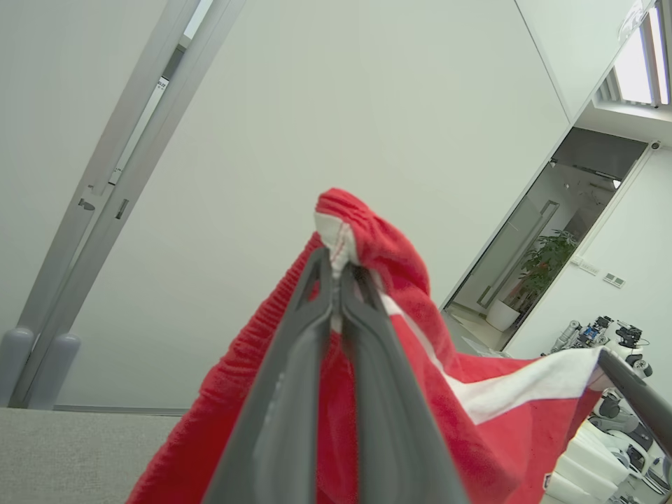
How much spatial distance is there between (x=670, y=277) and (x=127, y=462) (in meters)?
4.036

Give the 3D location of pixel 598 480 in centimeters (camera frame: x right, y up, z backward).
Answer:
(120.6, -105.1, -157.0)

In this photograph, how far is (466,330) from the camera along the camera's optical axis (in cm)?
402.3

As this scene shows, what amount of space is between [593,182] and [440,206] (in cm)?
407.6

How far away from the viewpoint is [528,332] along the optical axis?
3.680m

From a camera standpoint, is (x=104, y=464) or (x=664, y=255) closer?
(x=104, y=464)

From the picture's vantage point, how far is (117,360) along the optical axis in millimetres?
618

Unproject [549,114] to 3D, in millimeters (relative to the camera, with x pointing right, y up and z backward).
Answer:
(619, 399, -982)

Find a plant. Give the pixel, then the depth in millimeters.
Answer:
[549, 259], 4140 millimeters

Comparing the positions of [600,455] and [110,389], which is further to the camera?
[600,455]

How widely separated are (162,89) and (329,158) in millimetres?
307

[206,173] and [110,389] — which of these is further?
[110,389]

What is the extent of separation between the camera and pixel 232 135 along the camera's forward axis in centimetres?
53.8

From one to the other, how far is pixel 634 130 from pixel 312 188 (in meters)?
3.781

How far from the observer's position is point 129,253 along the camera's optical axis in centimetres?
53.8

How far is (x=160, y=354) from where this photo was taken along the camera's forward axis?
0.661 metres

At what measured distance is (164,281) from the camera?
593 mm

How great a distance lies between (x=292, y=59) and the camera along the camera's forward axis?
1.749 ft
